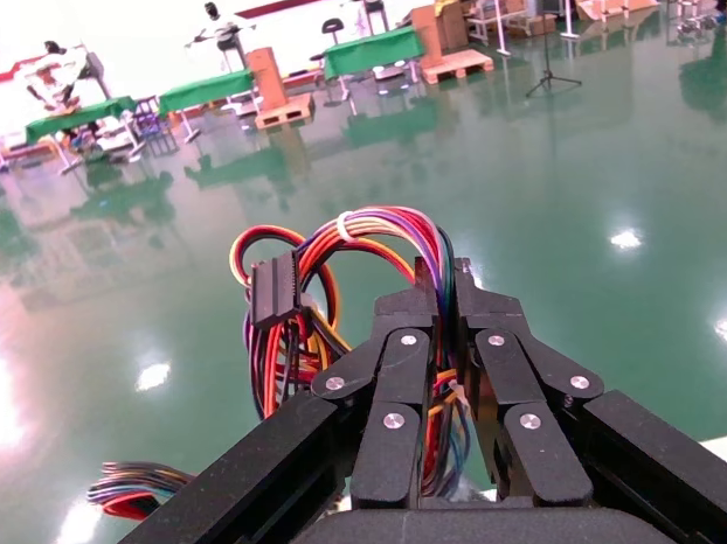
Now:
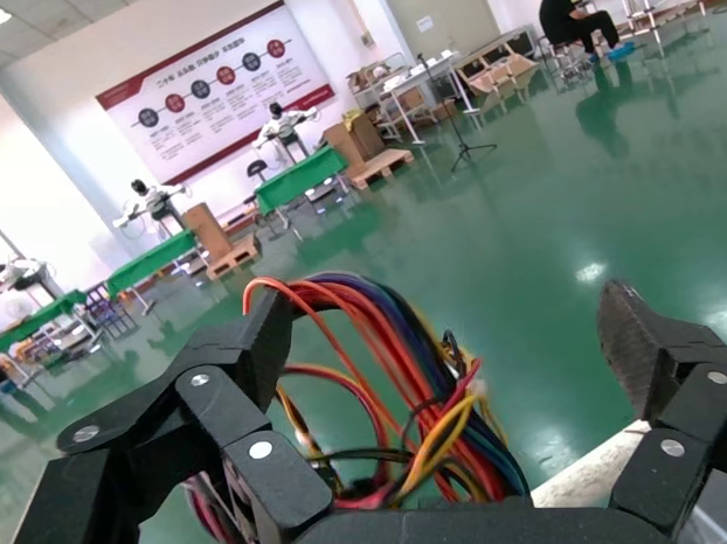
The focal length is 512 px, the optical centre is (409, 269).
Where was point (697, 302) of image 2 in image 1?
[716, 313]
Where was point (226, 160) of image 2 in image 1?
[304, 8]
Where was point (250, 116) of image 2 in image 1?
out of view
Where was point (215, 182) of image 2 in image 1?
[287, 28]
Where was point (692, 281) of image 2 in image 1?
[720, 291]
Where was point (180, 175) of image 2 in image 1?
[255, 10]
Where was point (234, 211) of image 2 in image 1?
[298, 65]
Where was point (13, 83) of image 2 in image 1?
out of view
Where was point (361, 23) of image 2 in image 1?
out of view
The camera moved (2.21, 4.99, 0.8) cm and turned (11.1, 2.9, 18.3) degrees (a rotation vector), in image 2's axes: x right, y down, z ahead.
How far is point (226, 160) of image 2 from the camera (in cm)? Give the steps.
Same point in image 1: (304, 8)
Lens distortion: small
Corrected for the turn = (304, 8) rotated by (-11.1, -2.9, -18.3) degrees = (227, 165)
Disparity in y = 165 − 160 = 5 px, too small to triangulate
Estimated depth ≈ 844.0 cm
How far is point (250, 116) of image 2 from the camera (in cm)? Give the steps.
Same point in image 1: out of view, so can't triangulate
Estimated depth ≈ 833.5 cm
